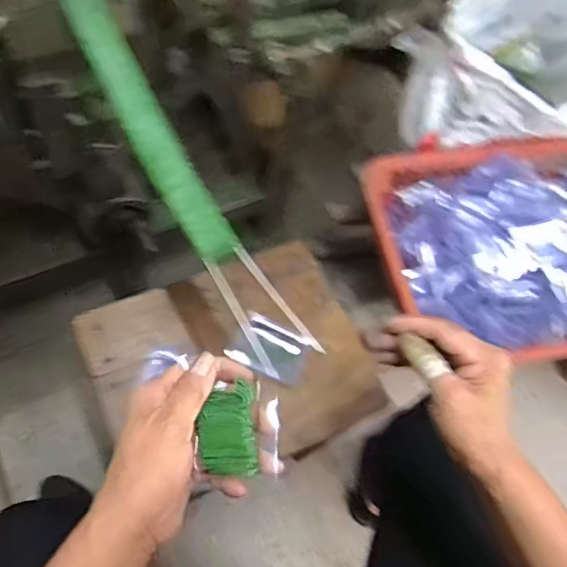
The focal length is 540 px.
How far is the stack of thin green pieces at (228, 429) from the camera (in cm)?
34.6
